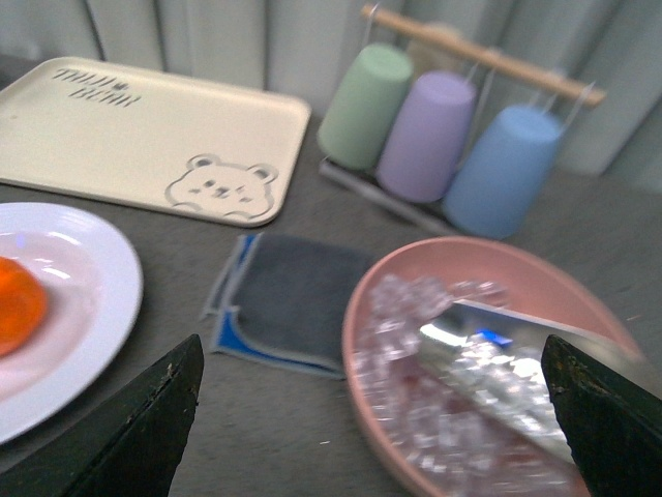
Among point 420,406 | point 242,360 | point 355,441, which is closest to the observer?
point 420,406

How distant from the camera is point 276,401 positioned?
0.316 metres

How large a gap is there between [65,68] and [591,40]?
72.5 cm

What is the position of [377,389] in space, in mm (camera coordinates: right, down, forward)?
(29, 88, 266)

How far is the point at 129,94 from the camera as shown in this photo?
578 millimetres

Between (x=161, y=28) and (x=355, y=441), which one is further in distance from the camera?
(x=161, y=28)

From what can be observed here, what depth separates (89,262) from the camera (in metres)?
0.364

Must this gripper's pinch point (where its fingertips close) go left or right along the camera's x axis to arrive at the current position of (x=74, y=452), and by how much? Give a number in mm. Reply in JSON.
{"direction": "left", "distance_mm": 48}

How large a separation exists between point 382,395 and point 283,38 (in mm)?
484

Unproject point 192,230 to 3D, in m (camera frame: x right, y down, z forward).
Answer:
(-0.144, -0.024, 0.427)

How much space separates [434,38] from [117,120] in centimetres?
40.5

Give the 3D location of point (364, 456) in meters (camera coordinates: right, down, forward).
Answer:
(0.024, 0.147, 0.297)

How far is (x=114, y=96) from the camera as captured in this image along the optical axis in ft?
1.866

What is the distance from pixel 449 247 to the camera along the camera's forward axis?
319 mm

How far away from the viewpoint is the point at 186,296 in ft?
1.218

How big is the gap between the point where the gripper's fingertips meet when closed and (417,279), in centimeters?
22.5

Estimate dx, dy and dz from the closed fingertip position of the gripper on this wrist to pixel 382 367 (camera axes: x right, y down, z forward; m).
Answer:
(0.026, 0.053, 0.175)

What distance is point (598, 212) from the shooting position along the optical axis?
21.37 inches

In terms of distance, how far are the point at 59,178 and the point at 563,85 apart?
1.716ft

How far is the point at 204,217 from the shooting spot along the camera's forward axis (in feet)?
1.424

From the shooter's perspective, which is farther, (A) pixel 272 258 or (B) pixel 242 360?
(A) pixel 272 258

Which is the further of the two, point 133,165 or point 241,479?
point 133,165

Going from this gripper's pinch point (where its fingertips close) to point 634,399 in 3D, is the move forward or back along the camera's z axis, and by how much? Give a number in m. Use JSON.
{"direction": "back", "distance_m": 0.024}

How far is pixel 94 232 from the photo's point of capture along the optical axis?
14.57 inches

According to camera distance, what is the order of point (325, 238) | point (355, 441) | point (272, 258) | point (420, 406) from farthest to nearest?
point (325, 238) > point (272, 258) > point (355, 441) > point (420, 406)

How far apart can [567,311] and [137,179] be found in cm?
44.5

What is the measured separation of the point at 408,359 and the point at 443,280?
0.079 metres
